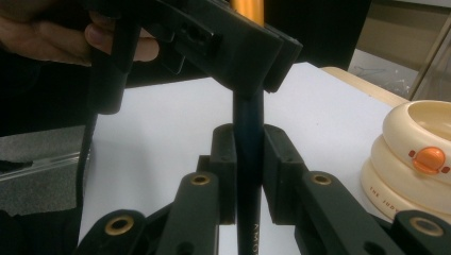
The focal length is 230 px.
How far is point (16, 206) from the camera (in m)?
1.047
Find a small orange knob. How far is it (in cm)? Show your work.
Pixel: (428, 162)
Edges: (422, 171), (436, 148)
Apparent span = sqrt((436 - 422)^2 + (171 - 148)^2) = 27 px
Real span: about 2.1 cm
Depth = focal length * real span / apparent span = 230 * 2.1 / 27 = 17.9 cm
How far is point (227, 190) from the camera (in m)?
0.075
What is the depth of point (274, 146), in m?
0.080
